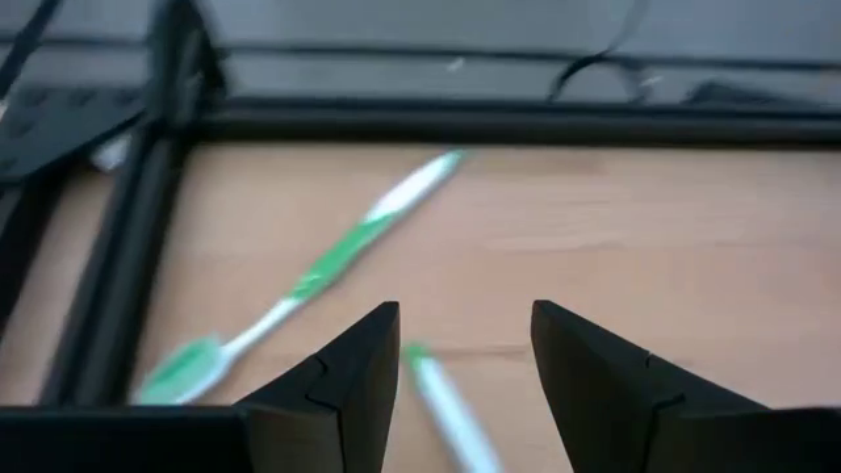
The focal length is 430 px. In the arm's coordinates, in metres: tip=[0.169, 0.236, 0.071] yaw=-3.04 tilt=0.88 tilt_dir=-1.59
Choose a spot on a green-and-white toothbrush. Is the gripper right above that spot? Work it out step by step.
Green-and-white toothbrush: pixel (304, 281)
Going straight down, the gripper lands at: (422, 382)
Offset right in the image ≈ -0.055 m
Offset up in the image ≈ 0.044 m
Image right, in the arm's axes = (cos(yaw), sin(yaw)) = (cos(-3.04), sin(-3.04)) = (-0.995, -0.101)
Image up, in the arm's axes = (-sin(yaw), cos(yaw)) = (0.101, -0.995)
Move = offset right · image right + offset up · image up = -0.055 · (-0.995, -0.101) + 0.044 · (0.101, -0.995) = (0.059, -0.038) m
New position = tip + move = (0.169, 0.236) + (0.059, -0.038) = (0.228, 0.198) m
Distance to move = √(0.059² + (-0.038)²) = 0.070 m
Lined up (within 0.02 m)? 0.070 ≥ 0.02, so no
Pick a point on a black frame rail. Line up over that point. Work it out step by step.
Black frame rail: pixel (120, 262)
Going straight down, the gripper lands at: (422, 382)
Offset right in the image ≈ -0.132 m
Offset up in the image ≈ 0.045 m
Image right, in the arm's axes = (cos(yaw), sin(yaw)) = (cos(-3.04), sin(-3.04)) = (-0.995, -0.101)
Image up, in the arm's axes = (-sin(yaw), cos(yaw)) = (0.101, -0.995)
Move = offset right · image right + offset up · image up = -0.132 · (-0.995, -0.101) + 0.045 · (0.101, -0.995) = (0.136, -0.031) m
New position = tip + move = (0.169, 0.236) + (0.136, -0.031) = (0.305, 0.205) m
Distance to move = √(0.136² + (-0.031)²) = 0.139 m
Lined up to begin with (within 0.02 m)? 0.139 ≥ 0.02, so no
